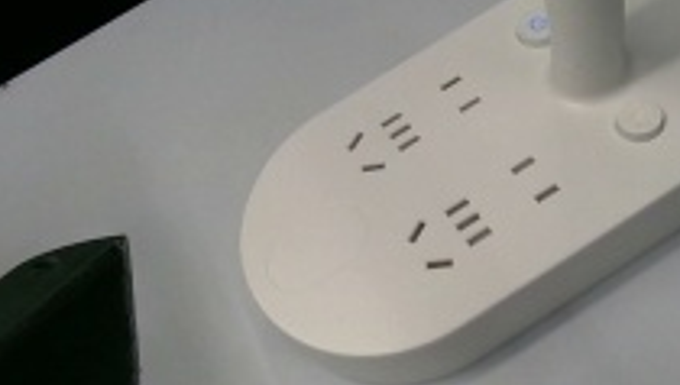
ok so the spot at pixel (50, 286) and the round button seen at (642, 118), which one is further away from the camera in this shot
The round button seen at (642, 118).

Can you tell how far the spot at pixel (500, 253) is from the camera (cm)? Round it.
~20 cm.

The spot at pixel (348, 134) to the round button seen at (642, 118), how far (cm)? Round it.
~10 cm.

